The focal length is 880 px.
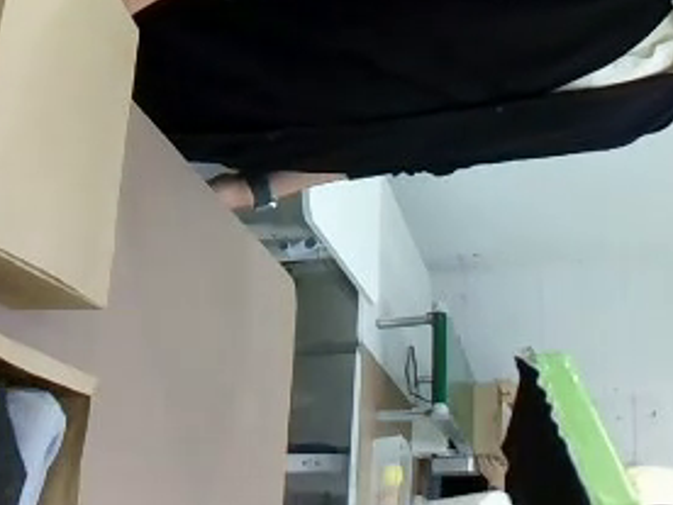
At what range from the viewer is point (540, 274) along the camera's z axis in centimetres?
390.7

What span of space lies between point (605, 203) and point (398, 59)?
2.962 metres

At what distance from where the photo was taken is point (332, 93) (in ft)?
2.929

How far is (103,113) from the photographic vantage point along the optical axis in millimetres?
639

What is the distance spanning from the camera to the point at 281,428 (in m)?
1.289

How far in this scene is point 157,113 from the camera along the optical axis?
955mm

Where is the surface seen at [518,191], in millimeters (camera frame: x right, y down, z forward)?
(756, -242, 3617)

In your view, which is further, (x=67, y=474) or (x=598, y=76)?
(x=598, y=76)

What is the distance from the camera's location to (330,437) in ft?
7.245

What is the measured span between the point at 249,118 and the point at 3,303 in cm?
37.8

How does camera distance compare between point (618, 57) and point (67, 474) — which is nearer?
point (67, 474)

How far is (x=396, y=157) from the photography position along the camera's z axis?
3.186 ft

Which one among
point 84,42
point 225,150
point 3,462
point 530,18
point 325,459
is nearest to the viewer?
point 3,462

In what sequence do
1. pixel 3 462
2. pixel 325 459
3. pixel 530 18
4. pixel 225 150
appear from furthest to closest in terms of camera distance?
1. pixel 325 459
2. pixel 225 150
3. pixel 530 18
4. pixel 3 462

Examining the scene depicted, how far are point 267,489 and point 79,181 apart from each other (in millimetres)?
729

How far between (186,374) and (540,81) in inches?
19.55

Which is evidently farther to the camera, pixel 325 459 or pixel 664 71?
pixel 325 459

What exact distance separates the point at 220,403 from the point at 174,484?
0.155 metres

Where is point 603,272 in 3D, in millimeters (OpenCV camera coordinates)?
(1189, 101, 3826)

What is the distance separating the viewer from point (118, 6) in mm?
656

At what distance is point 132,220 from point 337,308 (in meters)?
1.322

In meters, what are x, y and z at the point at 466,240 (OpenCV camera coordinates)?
(0.587, -0.049, 3.950)

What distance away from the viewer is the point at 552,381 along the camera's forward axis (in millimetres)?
133
